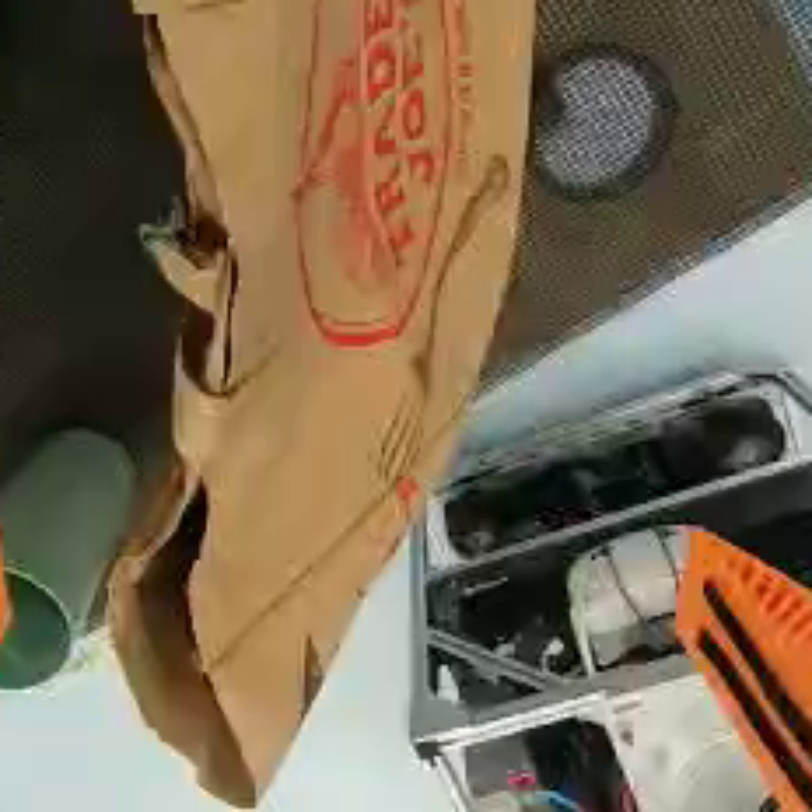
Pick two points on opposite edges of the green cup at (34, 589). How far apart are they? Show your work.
Actual size ≈ 16.8 cm
Edges: (2, 688), (87, 433)
Size in pixels = √((87 − 2)² + (688 − 433)²) = 269 px
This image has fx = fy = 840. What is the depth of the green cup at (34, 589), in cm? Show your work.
Distance from the camera = focal length × actual size / size in pixels = 840 × 16.8 / 269 = 52.5 cm
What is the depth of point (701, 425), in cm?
113.1
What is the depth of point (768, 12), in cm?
46.4
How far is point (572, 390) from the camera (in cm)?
123.7
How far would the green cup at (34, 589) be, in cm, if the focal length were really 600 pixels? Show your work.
Distance from the camera = focal length × actual size / size in pixels = 600 × 16.8 / 269 = 37.5 cm
